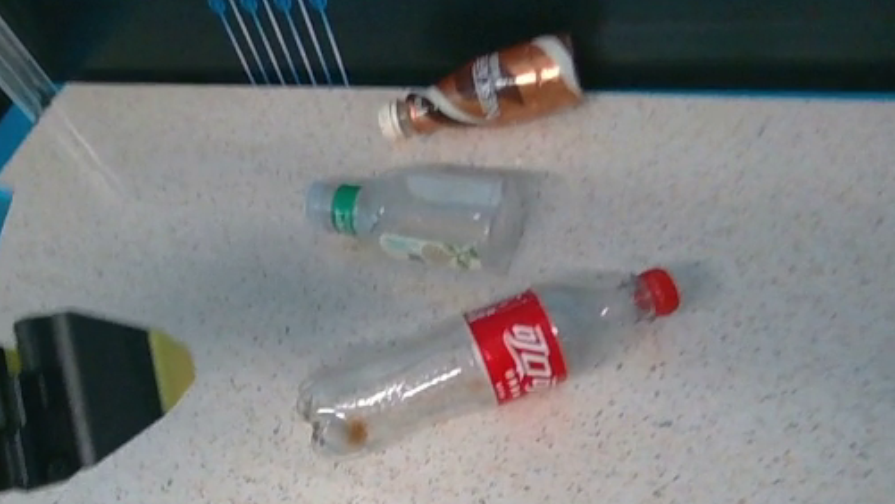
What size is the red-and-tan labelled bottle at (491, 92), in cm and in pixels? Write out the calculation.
True size ≈ 16.2 cm
Edges: (380, 128), (574, 66)
Apparent size = √((574 - 380)² + (128 - 66)²) = 204 px
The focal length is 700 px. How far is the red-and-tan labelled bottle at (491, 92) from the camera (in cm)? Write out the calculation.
Depth = focal length · true size / apparent size = 700 · 16.2 / 204 = 55.6 cm
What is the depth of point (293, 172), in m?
0.632
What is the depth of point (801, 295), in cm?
43.9
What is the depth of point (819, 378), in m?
0.410
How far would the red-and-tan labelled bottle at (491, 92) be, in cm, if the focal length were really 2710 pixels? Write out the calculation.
Depth = focal length · true size / apparent size = 2710 · 16.2 / 204 = 215.2 cm
